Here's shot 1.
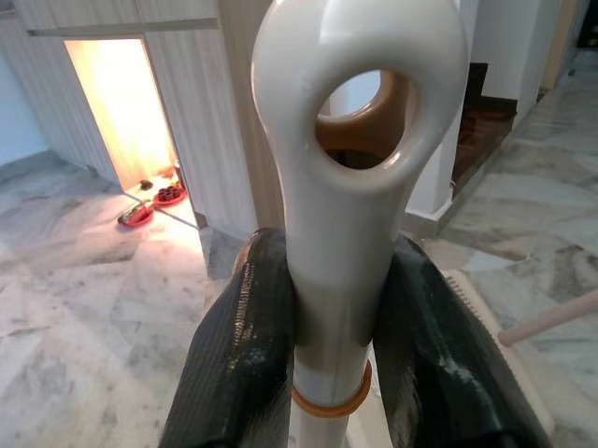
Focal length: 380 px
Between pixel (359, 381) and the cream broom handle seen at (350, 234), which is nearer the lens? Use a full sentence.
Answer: Of the cream broom handle seen at (350, 234) and pixel (359, 381), the shallower in depth is the cream broom handle seen at (350, 234).
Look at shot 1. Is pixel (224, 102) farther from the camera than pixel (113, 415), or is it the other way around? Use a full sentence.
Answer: Comparing pixel (224, 102) with pixel (113, 415), the object at greater depth is pixel (224, 102).
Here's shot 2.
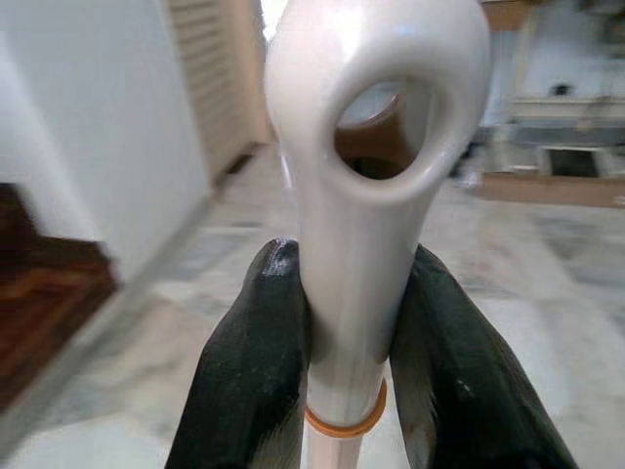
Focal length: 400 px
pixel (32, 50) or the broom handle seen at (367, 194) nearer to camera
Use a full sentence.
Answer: Comparing how far pixel (32, 50) and the broom handle seen at (367, 194) are from the camera, the nearer is the broom handle seen at (367, 194).
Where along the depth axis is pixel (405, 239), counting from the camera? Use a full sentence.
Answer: From the lens, pixel (405, 239) is about 6.5 cm away.
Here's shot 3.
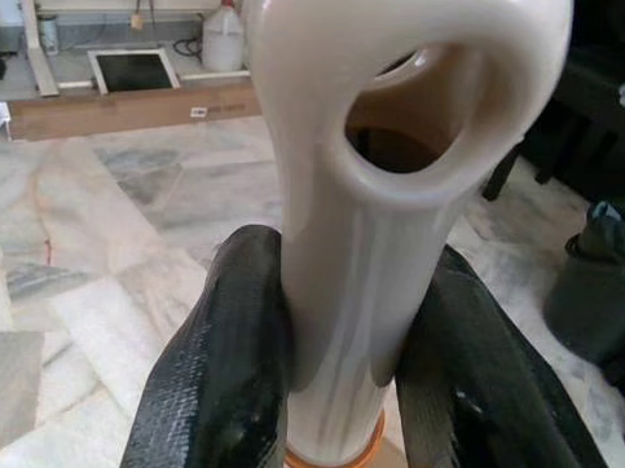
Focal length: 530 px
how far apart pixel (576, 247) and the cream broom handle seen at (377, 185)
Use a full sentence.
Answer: The estimated distance from the cream broom handle seen at (377, 185) to pixel (576, 247) is 125.4 cm.
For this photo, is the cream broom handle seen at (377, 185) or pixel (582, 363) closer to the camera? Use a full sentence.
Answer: In the comparison between the cream broom handle seen at (377, 185) and pixel (582, 363), the closer to the camera is the cream broom handle seen at (377, 185).
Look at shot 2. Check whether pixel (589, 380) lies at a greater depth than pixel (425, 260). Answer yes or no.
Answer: yes
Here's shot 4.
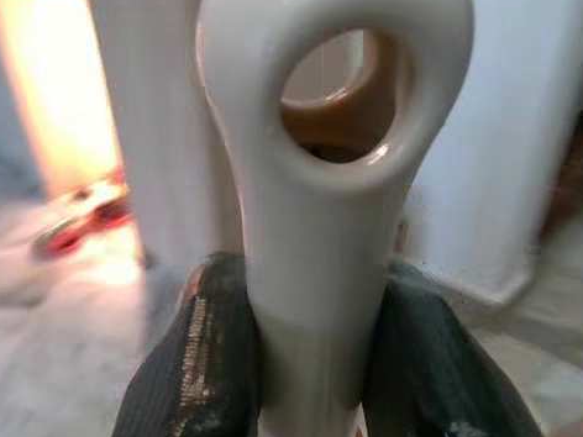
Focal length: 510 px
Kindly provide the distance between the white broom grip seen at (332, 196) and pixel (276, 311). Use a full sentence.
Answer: The straight-line distance between the white broom grip seen at (332, 196) and pixel (276, 311) is 2.1 cm.
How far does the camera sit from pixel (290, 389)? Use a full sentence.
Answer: Pixel (290, 389) has a depth from the camera of 8.1 cm.
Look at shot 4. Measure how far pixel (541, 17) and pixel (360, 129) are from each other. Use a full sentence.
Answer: In the real scene, pixel (541, 17) and pixel (360, 129) are separated by 101.2 cm, point to point.
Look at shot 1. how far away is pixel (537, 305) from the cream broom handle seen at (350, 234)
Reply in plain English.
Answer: Straight-line distance, the cream broom handle seen at (350, 234) to pixel (537, 305): 126.3 cm.
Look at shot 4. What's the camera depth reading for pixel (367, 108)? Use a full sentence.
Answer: Measured from the camera, pixel (367, 108) is 6.9 cm away.
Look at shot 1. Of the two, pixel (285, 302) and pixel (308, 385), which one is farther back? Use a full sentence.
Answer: Ranking pixel (285, 302) and pixel (308, 385) by depth, the farther comes out as pixel (308, 385).
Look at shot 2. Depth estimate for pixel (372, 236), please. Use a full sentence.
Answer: Along the camera's viewing axis, pixel (372, 236) is 6.2 cm out.
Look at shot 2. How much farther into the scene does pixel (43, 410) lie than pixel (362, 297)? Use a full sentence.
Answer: Seen from the camera, pixel (43, 410) lies further off than pixel (362, 297) by about 86.4 cm.
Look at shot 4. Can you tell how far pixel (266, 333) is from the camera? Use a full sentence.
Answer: Looking through the camera, pixel (266, 333) is about 7.5 cm away.
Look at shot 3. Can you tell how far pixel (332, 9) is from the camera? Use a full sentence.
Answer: The distance from the camera to pixel (332, 9) is 5.6 cm.
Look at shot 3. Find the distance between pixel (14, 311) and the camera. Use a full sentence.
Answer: The depth at pixel (14, 311) is 101.7 cm.
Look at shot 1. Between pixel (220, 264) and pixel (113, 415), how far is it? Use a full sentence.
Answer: As the crow flies, pixel (113, 415) to pixel (220, 264) is 58.2 cm.
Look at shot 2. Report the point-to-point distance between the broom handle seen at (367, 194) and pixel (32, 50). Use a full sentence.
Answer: The direct distance between the broom handle seen at (367, 194) and pixel (32, 50) works out to 111.1 cm.
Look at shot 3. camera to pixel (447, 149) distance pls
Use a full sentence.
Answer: The camera is separated from pixel (447, 149) by 6.3 cm.
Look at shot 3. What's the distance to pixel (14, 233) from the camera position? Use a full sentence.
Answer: The camera is separated from pixel (14, 233) by 116.8 cm.
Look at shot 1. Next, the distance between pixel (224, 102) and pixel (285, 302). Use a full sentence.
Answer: Pixel (224, 102) and pixel (285, 302) are 112.3 cm apart.
